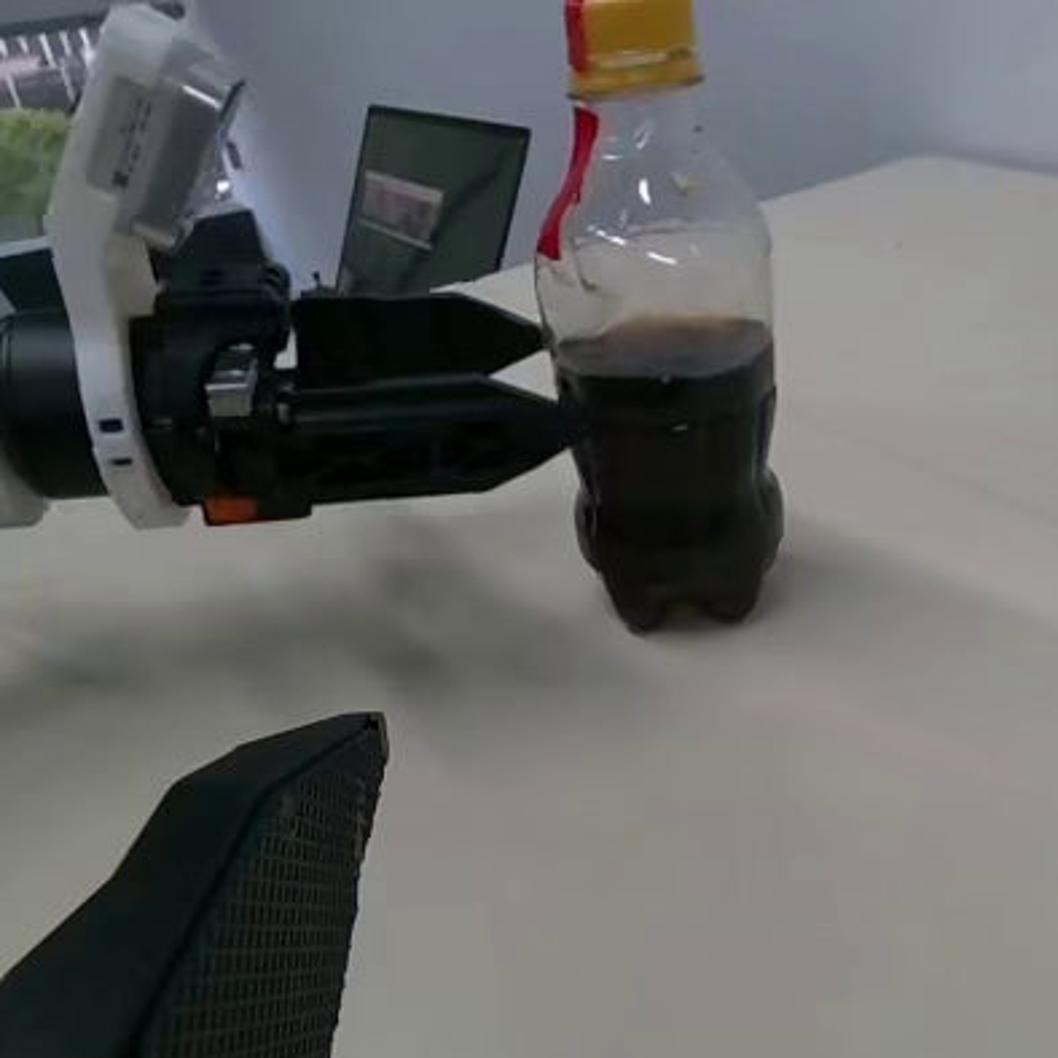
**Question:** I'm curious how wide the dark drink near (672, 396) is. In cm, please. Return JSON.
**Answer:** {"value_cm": 5.1}

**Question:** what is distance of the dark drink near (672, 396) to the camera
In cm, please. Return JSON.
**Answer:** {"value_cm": 26.3}

